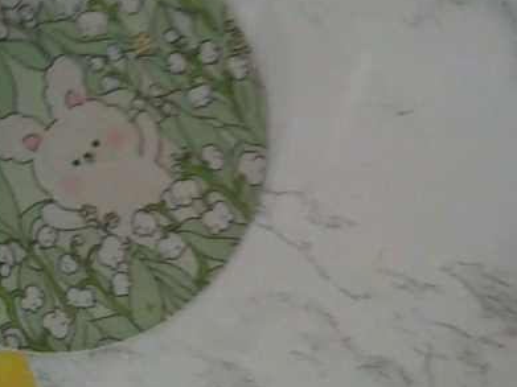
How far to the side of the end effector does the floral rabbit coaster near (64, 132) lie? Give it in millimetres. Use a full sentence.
The left/right displacement of the floral rabbit coaster near (64, 132) relative to the tool tip is 95 millimetres left.
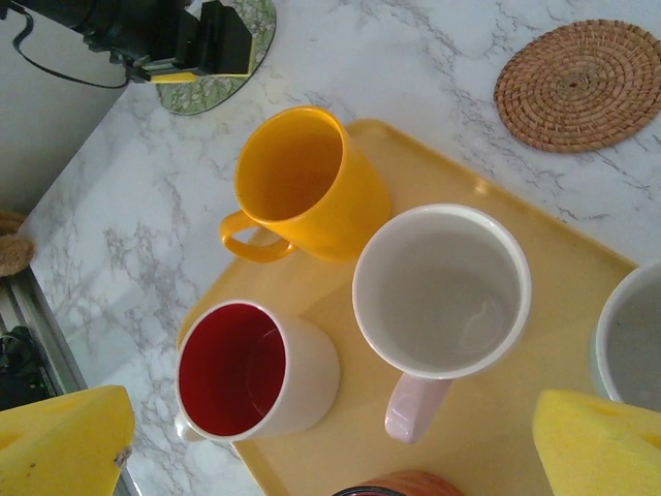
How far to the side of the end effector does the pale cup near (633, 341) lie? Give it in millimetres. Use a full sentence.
The left/right displacement of the pale cup near (633, 341) relative to the tool tip is 166 millimetres right.
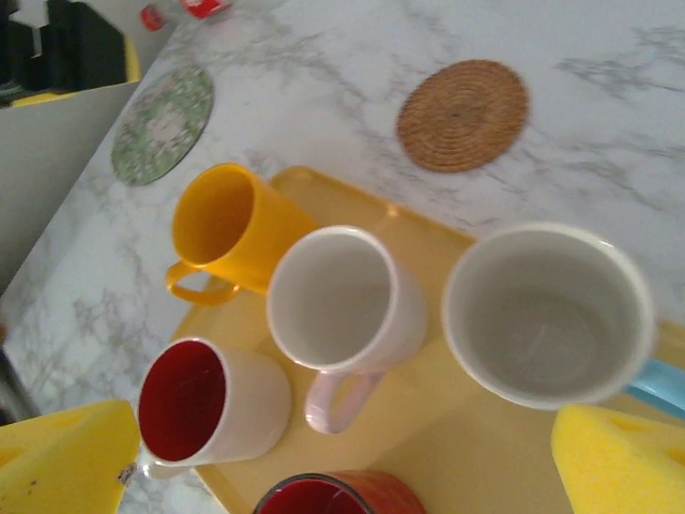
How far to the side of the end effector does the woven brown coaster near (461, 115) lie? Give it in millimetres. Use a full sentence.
The left/right displacement of the woven brown coaster near (461, 115) relative to the tool tip is 95 millimetres right.
